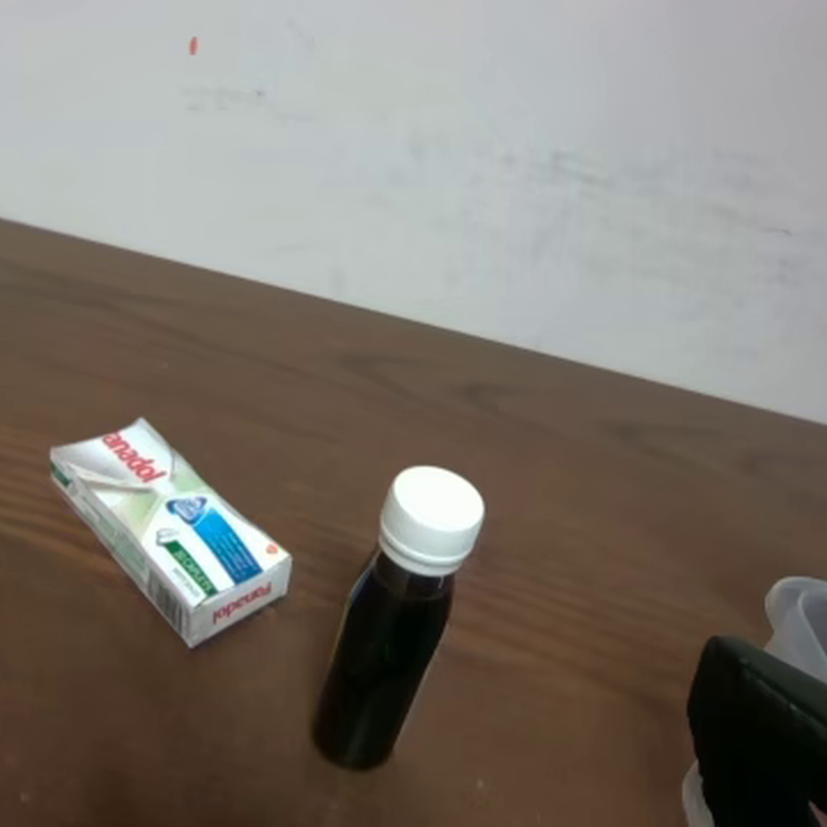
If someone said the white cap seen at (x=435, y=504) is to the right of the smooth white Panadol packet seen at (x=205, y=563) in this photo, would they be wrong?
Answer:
no
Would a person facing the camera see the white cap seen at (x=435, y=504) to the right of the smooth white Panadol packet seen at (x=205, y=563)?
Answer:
no
